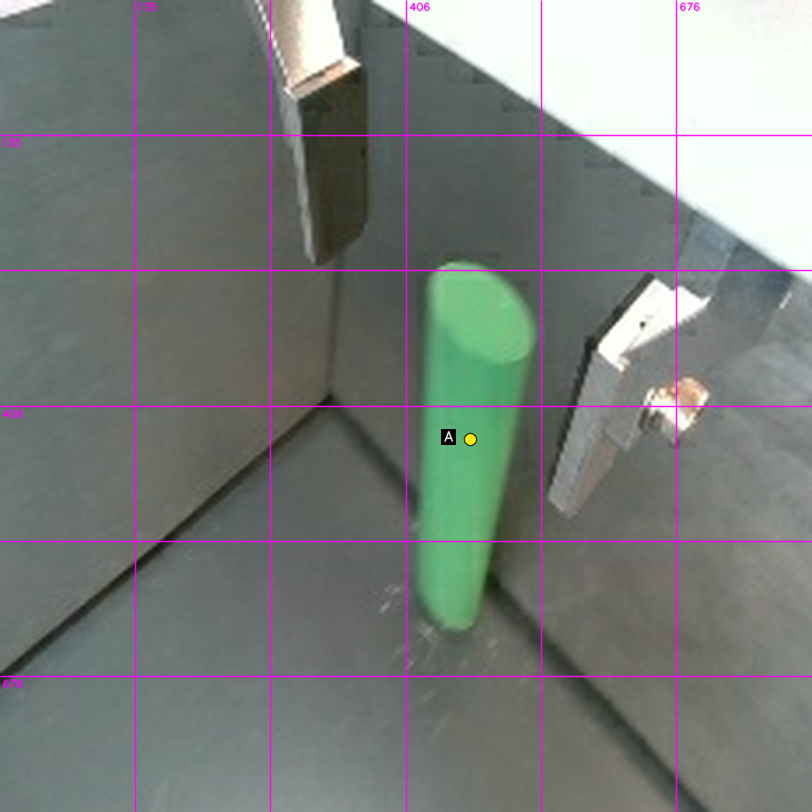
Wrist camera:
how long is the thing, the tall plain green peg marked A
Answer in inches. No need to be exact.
6 inches.
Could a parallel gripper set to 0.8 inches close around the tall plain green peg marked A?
No.
